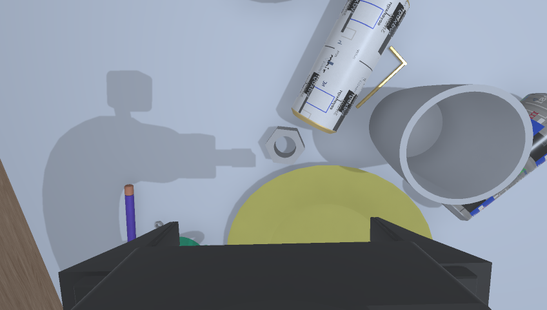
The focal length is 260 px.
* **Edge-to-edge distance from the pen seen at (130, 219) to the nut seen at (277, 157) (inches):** 7.3
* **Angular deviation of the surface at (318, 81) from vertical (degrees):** 53
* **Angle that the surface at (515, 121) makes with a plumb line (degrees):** 0
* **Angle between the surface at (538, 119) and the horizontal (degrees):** 44
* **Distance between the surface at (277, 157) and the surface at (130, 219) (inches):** 8.5
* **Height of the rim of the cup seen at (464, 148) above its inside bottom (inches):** 4.0
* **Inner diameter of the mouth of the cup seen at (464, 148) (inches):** 3.1
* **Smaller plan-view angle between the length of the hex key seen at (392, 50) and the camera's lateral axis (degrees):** 46
